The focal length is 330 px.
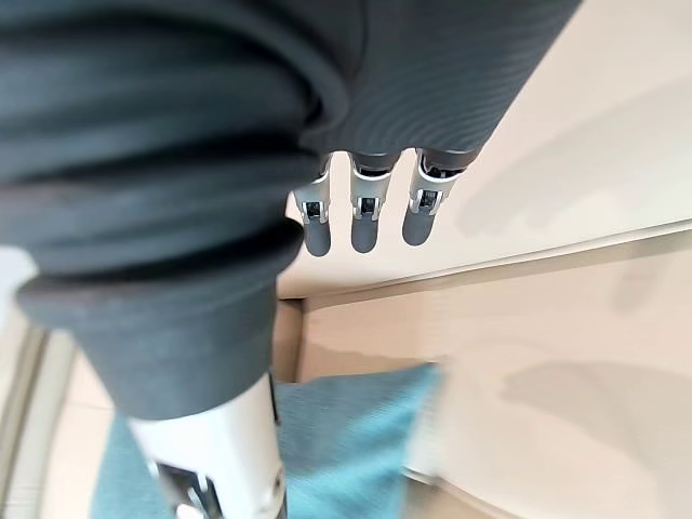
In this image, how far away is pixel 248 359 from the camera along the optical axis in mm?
69

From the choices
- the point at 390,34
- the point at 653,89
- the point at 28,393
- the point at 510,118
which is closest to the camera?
the point at 390,34

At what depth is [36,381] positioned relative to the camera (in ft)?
1.623

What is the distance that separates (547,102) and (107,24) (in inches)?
5.99

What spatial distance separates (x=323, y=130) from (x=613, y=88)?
0.121m

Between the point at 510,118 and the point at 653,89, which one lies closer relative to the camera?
the point at 653,89

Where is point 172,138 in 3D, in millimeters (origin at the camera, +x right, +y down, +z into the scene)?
(-24, -20, 48)

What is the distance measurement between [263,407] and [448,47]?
84 mm

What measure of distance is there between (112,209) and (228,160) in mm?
18

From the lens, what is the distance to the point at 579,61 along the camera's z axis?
0.387 feet

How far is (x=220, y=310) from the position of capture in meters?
0.060

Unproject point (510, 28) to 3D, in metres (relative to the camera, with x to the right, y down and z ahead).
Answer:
(0.030, -0.042, 0.056)

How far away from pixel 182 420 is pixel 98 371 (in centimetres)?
1.8

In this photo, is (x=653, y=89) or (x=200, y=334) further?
(x=653, y=89)

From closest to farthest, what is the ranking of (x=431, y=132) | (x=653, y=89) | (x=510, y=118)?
(x=431, y=132)
(x=653, y=89)
(x=510, y=118)

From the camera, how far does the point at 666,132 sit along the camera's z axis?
122 mm

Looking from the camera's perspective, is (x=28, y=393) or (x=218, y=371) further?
(x=28, y=393)

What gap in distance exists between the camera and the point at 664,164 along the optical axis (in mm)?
132

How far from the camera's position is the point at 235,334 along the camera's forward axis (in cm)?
6.4

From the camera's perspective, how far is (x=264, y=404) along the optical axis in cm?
7.8

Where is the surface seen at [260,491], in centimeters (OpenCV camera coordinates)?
(-1.8, 5.0, 7.4)

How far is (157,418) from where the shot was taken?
64mm

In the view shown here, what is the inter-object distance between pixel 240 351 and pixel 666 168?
0.588 ft
